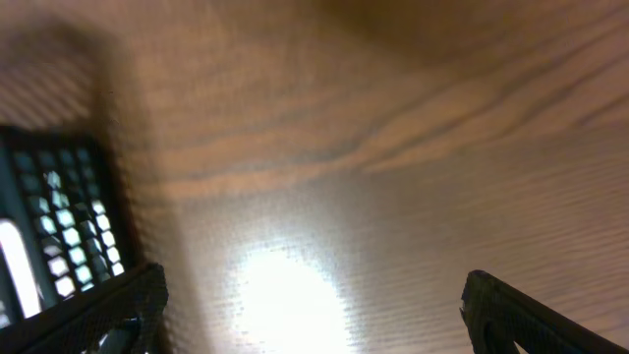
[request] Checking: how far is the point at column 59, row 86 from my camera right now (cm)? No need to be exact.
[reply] About 24 centimeters
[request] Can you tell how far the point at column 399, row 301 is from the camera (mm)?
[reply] About 242 millimeters
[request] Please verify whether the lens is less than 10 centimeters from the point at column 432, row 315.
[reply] No
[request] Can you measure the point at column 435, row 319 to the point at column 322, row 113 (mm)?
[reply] About 177 millimeters
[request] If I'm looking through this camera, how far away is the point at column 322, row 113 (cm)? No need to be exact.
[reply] About 22 centimeters
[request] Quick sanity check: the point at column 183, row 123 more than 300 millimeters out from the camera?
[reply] No
